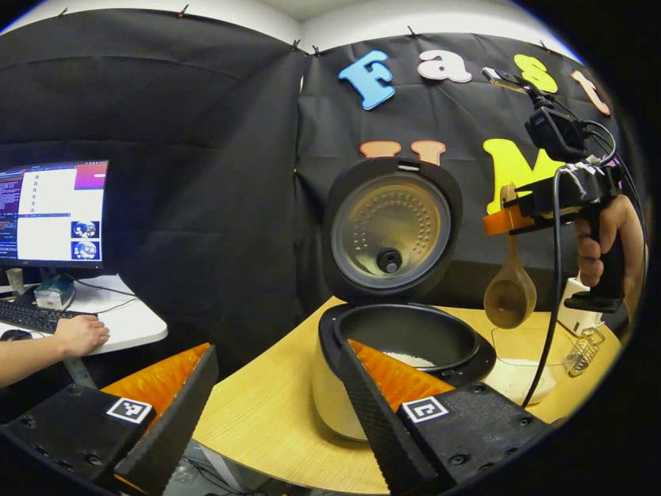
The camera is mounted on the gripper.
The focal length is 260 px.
- From the camera, how far is the surface at column 124, row 320 in cm? Just the number.
= 38.0
- Find the depth of the surface at column 401, row 191. (Unit: cm) Just the number.
= 34.2
- What's the distance from my viewpoint to the surface at column 228, row 239 in cm? Just the number.
= 82.3
- I want to know how far the surface at column 201, row 82 is from the surface at column 134, row 109. (Unit: cm) Just the number.
= 27.2
- Which of the surface at column 201, row 82 and the surface at column 134, row 109 is the camera farther from?
= surface at column 201, row 82
